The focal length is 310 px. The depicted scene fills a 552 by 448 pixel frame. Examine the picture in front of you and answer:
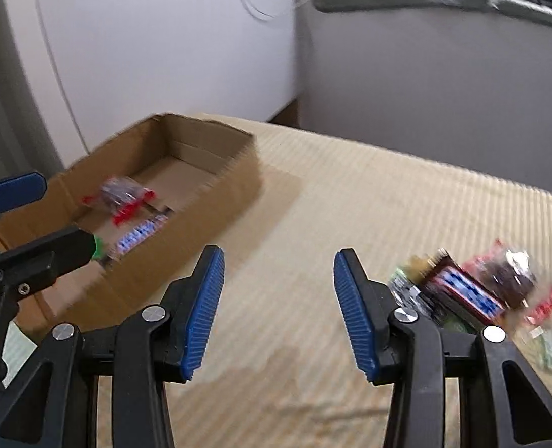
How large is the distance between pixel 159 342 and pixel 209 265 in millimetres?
37

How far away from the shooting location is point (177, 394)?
0.582 feet

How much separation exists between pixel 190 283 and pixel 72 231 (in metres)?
0.065

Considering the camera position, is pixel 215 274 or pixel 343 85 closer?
pixel 215 274

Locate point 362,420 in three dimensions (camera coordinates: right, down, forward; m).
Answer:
(0.051, 0.122, 0.156)

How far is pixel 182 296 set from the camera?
0.298 ft

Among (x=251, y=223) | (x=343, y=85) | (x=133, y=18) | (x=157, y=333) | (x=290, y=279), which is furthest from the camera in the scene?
(x=343, y=85)

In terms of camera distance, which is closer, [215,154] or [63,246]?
[63,246]

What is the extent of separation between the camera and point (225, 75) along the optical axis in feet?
1.708

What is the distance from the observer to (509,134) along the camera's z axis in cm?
57.1

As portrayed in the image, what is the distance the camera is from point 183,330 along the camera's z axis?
77 mm

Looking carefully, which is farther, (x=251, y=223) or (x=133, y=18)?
(x=133, y=18)

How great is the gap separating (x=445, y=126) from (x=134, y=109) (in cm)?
68.4

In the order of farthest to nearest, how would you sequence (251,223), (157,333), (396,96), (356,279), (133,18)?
(396,96) > (133,18) > (251,223) > (356,279) > (157,333)

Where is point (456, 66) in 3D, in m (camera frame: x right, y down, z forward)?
(0.408, -0.337, 0.543)

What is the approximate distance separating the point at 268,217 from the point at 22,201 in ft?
0.682

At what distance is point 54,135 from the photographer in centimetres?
28.2

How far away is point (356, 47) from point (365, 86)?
105mm

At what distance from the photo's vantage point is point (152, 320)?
0.252 feet

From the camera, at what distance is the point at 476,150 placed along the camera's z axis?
2.136ft

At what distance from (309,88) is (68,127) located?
64.9 centimetres

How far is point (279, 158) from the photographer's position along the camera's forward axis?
352 mm

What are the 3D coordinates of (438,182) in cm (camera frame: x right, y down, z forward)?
(17.0, -3.8, 29.3)
